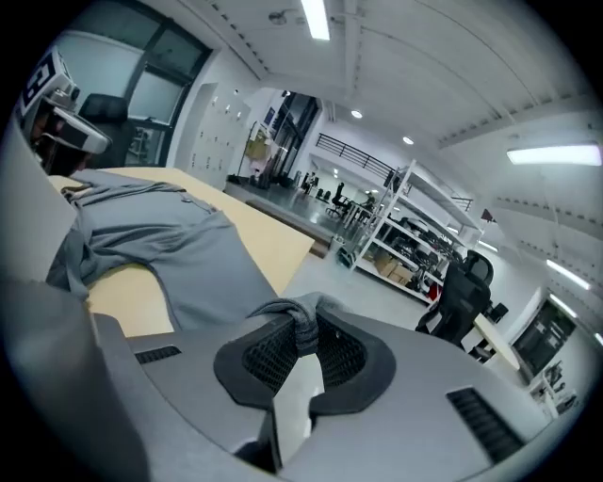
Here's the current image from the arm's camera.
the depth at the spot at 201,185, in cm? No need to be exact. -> Roughly 58 centimetres.
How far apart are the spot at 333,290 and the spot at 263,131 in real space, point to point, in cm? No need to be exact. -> Roughly 368 centimetres.
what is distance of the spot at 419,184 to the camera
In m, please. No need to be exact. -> Roughly 1.90 metres.
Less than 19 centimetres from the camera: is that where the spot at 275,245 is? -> Nope.
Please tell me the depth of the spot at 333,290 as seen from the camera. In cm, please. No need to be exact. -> Roughly 165 centimetres.
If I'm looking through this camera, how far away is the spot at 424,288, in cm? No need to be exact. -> Roughly 225 centimetres.
